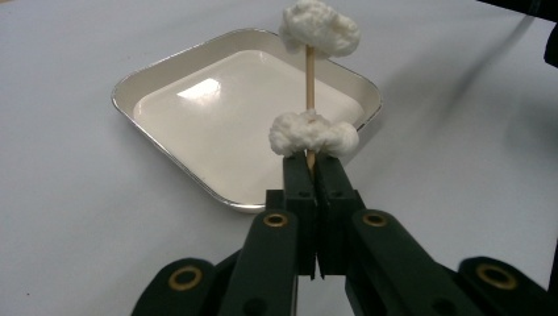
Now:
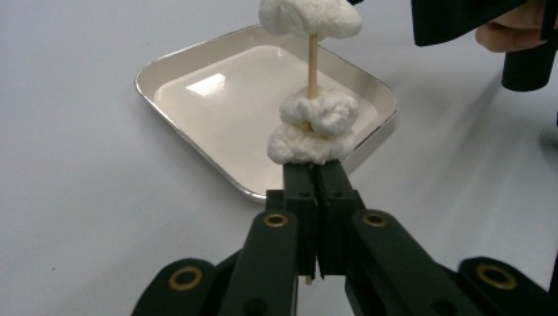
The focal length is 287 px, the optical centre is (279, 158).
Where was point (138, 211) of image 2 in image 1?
[118, 230]
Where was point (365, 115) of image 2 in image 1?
[351, 113]
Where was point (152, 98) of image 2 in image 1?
[130, 112]
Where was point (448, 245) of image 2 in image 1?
[440, 245]
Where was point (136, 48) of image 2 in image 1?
[116, 62]
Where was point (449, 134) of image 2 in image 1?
[439, 128]
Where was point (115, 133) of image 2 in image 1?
[94, 151]
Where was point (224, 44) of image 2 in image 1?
[204, 52]
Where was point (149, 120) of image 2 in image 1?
[129, 135]
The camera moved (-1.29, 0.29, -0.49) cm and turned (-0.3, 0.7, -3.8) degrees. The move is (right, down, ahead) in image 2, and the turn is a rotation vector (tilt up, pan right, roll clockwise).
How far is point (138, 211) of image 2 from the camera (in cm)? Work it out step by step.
Match in image 1: (118, 230)
Lens distortion: small
Corrected for the turn = (118, 230) rotated by (0.3, -0.7, 3.8) degrees = (109, 218)
Disparity in x = 109 - 138 = -29 px
Pixels from centre = 109 - 279 = -170 px
Depth = (focal length × move right - pixels from centre × move ahead) / disparity = (287 × (-1.29) - (-170) × (-0.49)) / (-29) = (-370.23 - 83.3) / (-29) = -453.53 / (-29) = 15.6 cm
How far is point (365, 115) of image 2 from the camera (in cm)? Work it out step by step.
Match in image 1: (351, 113)
Lens distortion: small
Corrected for the turn = (351, 113) rotated by (0.3, -0.7, 3.8) degrees = (350, 116)
Disparity in x = 350 - 365 = -15 px
Pixels from centre = 350 - 279 = 71 px
Depth = (focal length × move right - pixels from centre × move ahead) / disparity = (287 × (-1.29) - 71 × (-0.49)) / (-15) = (-370.23 - (-34.79)) / (-15) = -335.44 / (-15) = 22.4 cm
